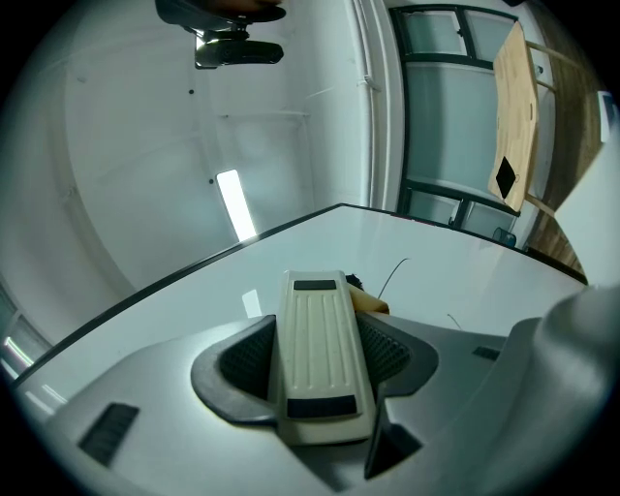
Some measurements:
The camera is separated from the spot at pixel <263, 171> by 2.00 metres.
The camera is separated from the spot at pixel <299, 351> by 0.07 metres.
The camera is separated from the spot at pixel <303, 212> by 2.84 metres.
The camera is separated from the spot at pixel <379, 167> by 1.54 metres.
The camera is separated from the spot at pixel <294, 118> by 1.88 metres.
The camera is separated from the spot at pixel <358, 130> by 1.56 metres.
The distance from the camera to the spot at pixel <283, 170> is 2.20 metres.
